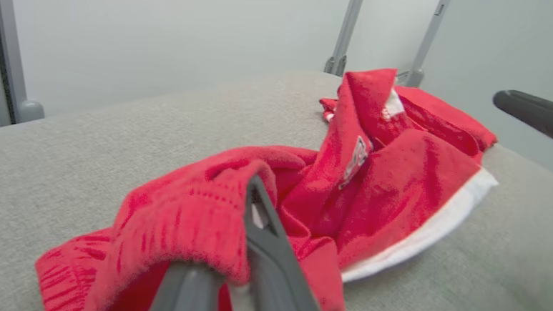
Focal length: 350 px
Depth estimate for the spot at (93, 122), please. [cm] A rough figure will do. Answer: 34cm
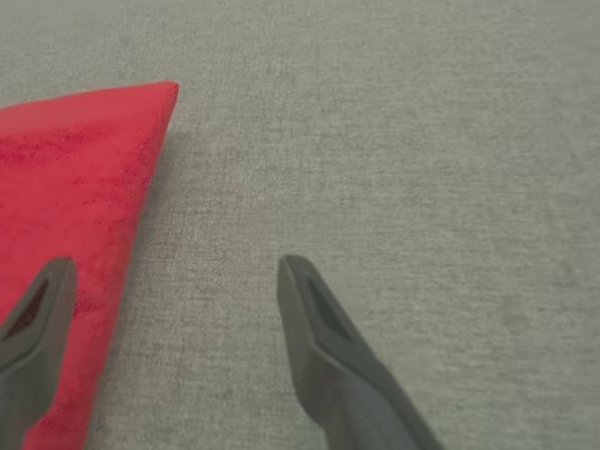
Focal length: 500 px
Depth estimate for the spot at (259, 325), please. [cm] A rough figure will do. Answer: 13cm
